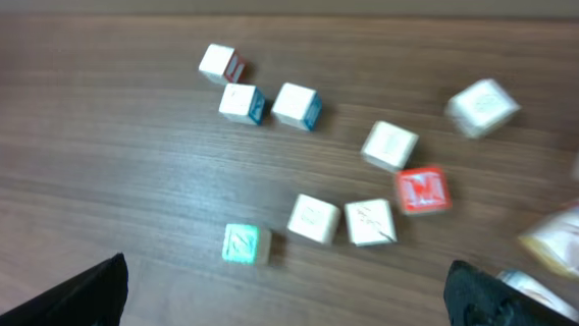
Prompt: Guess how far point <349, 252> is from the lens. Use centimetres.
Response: It's 28.0 cm away.

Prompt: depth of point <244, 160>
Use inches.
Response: Looks like 12.9 in.

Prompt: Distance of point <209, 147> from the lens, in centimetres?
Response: 34.4 cm.

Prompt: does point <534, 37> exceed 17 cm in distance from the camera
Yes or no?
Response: Yes

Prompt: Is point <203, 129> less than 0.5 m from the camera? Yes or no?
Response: Yes

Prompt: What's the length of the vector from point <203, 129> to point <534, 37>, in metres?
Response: Just about 0.323 m.

